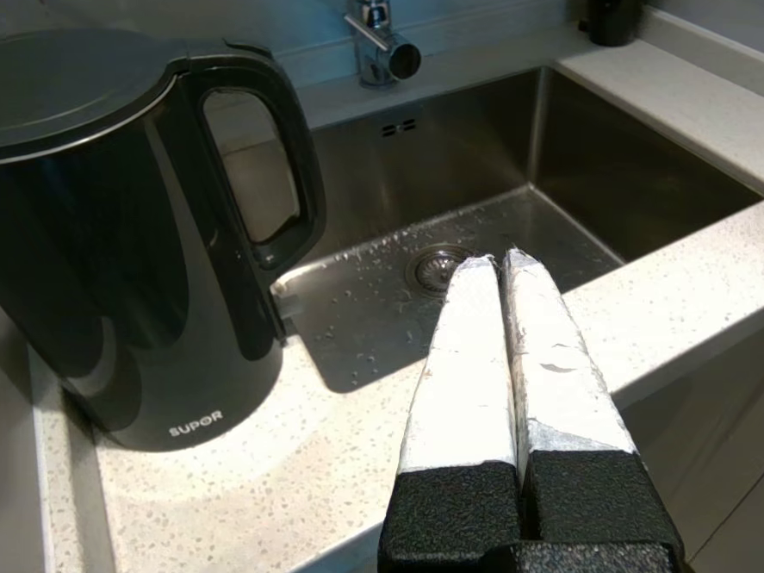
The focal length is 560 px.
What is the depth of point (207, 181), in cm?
31.5
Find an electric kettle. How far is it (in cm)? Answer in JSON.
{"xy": [86, 245], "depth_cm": 26.4}
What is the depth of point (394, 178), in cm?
80.6
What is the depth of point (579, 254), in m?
0.85
